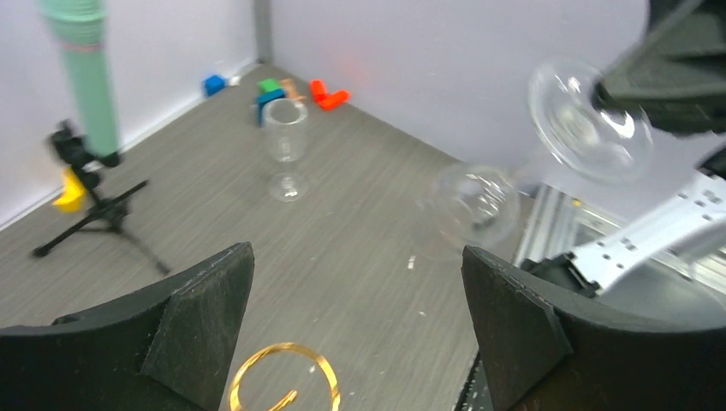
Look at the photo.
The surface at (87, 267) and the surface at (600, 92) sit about 65.6 cm from each other.
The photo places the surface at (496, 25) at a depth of 62.0 cm.
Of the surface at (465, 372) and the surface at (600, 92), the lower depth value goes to the surface at (600, 92).
